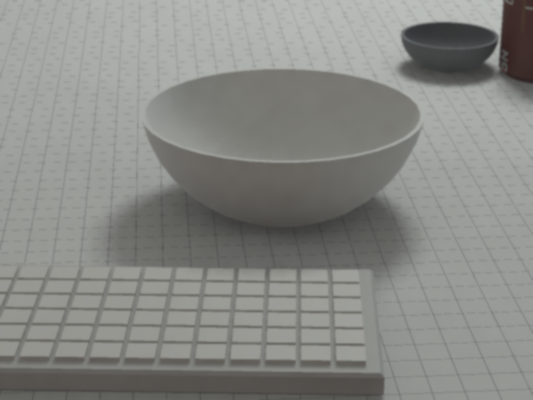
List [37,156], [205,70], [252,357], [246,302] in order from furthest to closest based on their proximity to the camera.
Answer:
1. [205,70]
2. [37,156]
3. [246,302]
4. [252,357]

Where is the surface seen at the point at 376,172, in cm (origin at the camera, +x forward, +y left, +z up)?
(89.7, -7.2, 1.8)

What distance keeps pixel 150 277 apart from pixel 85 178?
0.692 ft

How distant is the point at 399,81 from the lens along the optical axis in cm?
123.7

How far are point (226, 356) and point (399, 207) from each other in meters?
0.264

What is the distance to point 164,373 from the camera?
735 millimetres

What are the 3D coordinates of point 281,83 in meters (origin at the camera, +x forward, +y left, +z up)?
(1.043, -0.011, 0.088)

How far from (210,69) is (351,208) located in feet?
1.243

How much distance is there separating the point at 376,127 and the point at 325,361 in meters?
0.308

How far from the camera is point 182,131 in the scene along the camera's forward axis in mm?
1004

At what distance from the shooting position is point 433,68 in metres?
1.252

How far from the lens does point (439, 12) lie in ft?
4.754

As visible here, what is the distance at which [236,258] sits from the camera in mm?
895

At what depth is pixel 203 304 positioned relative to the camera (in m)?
0.799

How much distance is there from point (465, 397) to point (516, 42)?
55.3 cm

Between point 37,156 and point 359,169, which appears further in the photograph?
point 37,156

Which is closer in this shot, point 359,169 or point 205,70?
point 359,169

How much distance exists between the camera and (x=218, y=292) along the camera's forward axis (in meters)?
0.814

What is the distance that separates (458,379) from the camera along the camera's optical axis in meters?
0.754

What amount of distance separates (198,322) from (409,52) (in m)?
0.541

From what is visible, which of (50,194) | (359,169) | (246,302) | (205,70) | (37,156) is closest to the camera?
(246,302)

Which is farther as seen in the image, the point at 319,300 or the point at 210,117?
the point at 210,117

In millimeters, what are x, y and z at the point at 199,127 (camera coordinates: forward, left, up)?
(1017, 50, 53)
